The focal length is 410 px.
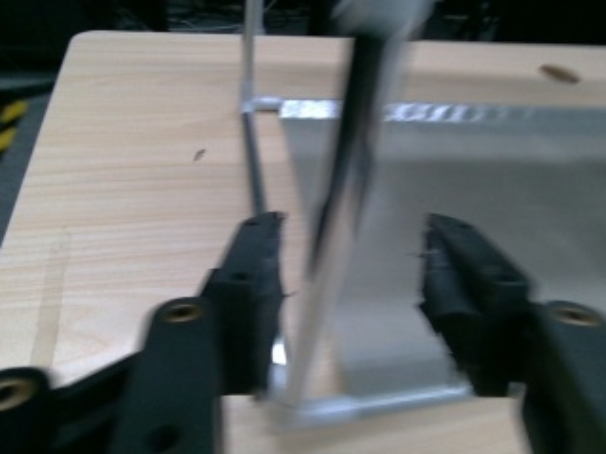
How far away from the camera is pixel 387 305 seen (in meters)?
0.226

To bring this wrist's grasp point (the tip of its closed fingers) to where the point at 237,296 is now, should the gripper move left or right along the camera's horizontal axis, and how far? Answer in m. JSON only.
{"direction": "left", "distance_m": 0.026}

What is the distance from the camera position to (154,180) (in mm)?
276

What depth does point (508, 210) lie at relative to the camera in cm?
29.4

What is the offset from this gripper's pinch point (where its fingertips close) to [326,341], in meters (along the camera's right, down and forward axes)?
(-0.002, 0.056, 0.096)

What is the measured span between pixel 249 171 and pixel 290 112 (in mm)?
89

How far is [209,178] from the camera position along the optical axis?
28.3 cm

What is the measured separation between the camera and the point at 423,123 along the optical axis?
0.364 metres

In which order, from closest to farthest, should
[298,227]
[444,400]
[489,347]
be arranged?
[489,347], [444,400], [298,227]

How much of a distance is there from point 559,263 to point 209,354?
0.892 ft

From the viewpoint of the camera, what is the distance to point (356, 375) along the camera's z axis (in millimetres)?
196

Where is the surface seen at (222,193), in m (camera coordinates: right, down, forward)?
(-0.053, -0.022, 0.275)

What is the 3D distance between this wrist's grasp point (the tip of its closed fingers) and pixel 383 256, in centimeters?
14.5

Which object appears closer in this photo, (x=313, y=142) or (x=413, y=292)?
(x=413, y=292)

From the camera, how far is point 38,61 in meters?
1.374

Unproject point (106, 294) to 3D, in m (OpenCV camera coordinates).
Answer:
(-0.100, 0.034, 0.213)

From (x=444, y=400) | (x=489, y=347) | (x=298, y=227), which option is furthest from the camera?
(x=298, y=227)

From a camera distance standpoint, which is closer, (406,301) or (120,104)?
(406,301)

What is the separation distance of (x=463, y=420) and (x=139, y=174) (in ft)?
0.787

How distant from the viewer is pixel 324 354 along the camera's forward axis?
202mm

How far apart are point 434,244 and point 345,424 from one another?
0.118 meters

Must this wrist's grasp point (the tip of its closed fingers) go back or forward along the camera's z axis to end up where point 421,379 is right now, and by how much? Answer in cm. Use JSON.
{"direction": "forward", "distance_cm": 8.7}

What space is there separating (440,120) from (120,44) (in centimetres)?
31.9

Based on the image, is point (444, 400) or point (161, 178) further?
point (161, 178)

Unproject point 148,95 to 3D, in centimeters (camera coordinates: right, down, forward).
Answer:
(-12.9, -11.1, 34.9)

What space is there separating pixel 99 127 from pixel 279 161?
5.38 inches

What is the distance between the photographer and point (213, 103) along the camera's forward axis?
351 millimetres
